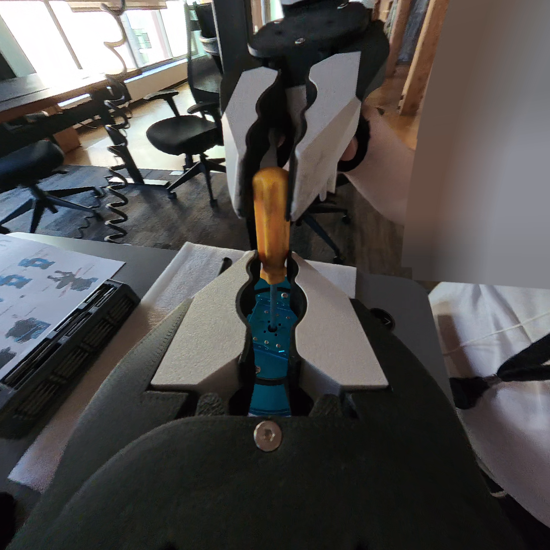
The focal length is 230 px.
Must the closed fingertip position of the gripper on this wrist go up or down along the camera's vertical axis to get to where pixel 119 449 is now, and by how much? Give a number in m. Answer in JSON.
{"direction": "down", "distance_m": 0.053}

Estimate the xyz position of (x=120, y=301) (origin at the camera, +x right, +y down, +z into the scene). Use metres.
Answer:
(-0.195, 0.034, 0.291)

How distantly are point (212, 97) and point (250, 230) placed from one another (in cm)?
131.5

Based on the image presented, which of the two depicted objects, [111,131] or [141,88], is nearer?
[111,131]

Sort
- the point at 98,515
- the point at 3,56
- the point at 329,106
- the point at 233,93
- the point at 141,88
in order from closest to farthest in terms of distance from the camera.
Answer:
the point at 98,515 < the point at 329,106 < the point at 233,93 < the point at 3,56 < the point at 141,88

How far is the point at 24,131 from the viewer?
100.4 cm

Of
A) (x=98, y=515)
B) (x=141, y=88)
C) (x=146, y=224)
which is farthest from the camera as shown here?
(x=141, y=88)

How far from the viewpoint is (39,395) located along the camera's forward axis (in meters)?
0.23

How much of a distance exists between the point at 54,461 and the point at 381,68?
1.234 ft

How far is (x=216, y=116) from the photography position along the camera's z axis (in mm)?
1429

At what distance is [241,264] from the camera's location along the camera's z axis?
0.12 metres

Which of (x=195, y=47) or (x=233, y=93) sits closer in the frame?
(x=233, y=93)

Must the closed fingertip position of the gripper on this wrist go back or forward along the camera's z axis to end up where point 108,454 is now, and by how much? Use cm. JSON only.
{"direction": "back", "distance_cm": 10.2}

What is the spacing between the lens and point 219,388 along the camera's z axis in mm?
68

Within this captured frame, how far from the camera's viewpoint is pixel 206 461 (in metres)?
0.05

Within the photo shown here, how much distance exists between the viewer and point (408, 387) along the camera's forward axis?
0.06 meters

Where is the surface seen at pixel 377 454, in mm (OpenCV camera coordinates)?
(21, 37, 47)

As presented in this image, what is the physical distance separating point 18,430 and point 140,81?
5.42 metres

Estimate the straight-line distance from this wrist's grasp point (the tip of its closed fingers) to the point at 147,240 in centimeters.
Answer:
163.0

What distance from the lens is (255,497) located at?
0.04 m

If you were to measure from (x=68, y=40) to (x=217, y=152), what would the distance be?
289.6 cm

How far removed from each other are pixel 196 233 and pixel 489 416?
1.57 metres

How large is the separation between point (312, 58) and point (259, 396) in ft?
0.71

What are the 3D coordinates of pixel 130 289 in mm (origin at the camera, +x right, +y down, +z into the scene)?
(-188, 19, 300)

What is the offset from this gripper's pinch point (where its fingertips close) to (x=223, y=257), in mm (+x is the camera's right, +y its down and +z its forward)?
(-81, -14, 214)

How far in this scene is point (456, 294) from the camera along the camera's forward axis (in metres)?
0.32
